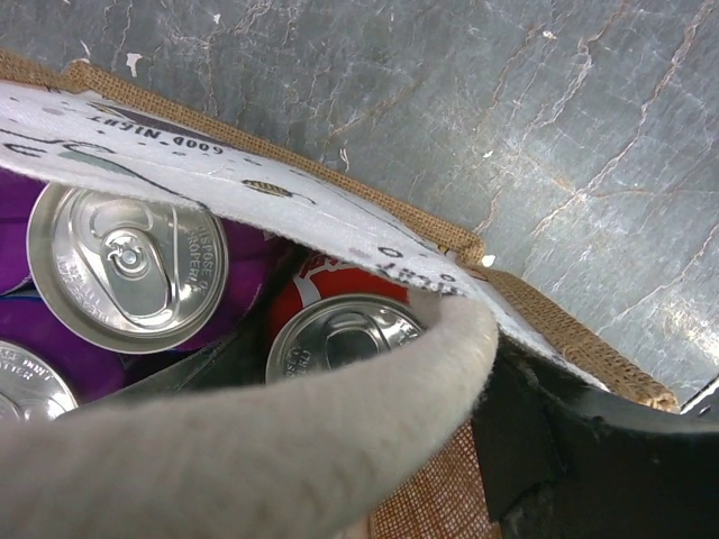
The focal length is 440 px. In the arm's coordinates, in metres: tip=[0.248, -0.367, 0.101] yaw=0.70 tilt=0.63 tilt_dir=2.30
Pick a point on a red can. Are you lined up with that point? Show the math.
Red can: at (322, 277)
Going straight down, the gripper lands at: (359, 325)
Offset right in the picture ≈ -0.010 m
Offset up in the picture ≈ 0.021 m
Picture right, in the arm's axes = (cos(yaw), sin(yaw)) = (cos(0.70), sin(0.70)) = (0.765, 0.644)
Picture up, in the arm's axes = (-sin(yaw), cos(yaw)) = (-0.644, 0.765)
Move = offset right · picture right + offset up · picture up = -0.010 · (0.765, 0.644) + 0.021 · (-0.644, 0.765) = (-0.021, 0.010) m
Target = tip + move = (0.248, -0.367) + (-0.021, 0.010) = (0.227, -0.357) m
Length of the move = √((-0.021)² + 0.010²) = 0.023 m
Lined up (within 0.02 m)? 0.023 ≥ 0.02, so no
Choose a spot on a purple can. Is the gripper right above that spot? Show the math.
Purple can: at (14, 210)
Going straight down, the gripper lands at: (359, 325)
Offset right in the picture ≈ -0.093 m
Offset up in the picture ≈ 0.042 m
Picture right, in the arm's axes = (cos(yaw), sin(yaw)) = (cos(0.70), sin(0.70)) = (0.765, 0.644)
Picture up, in the arm's axes = (-sin(yaw), cos(yaw)) = (-0.644, 0.765)
Move = offset right · picture right + offset up · picture up = -0.093 · (0.765, 0.644) + 0.042 · (-0.644, 0.765) = (-0.098, -0.028) m
Target = tip + move = (0.248, -0.367) + (-0.098, -0.028) = (0.150, -0.395) m
Length of the move = √((-0.098)² + (-0.028)²) = 0.102 m
Lined up (within 0.02 m)? 0.102 ≥ 0.02, so no
